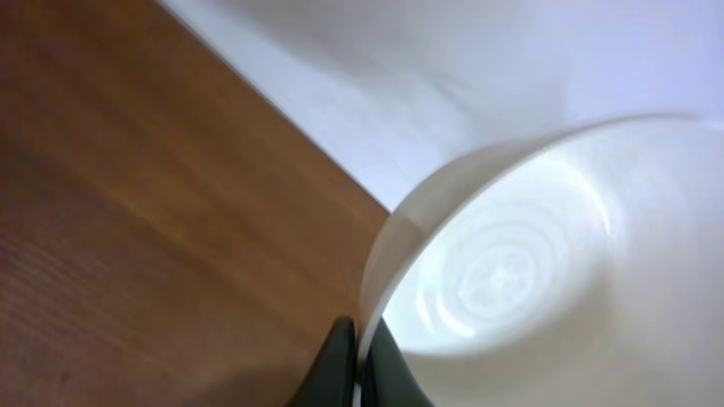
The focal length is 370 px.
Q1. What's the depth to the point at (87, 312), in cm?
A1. 25.5 centimetres.

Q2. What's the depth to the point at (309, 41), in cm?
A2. 26.0 centimetres.

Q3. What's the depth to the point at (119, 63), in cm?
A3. 28.3 centimetres.

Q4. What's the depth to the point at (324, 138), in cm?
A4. 35.3 centimetres.

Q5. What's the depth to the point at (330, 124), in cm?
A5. 32.9 centimetres.

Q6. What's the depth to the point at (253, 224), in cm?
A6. 32.7 centimetres.

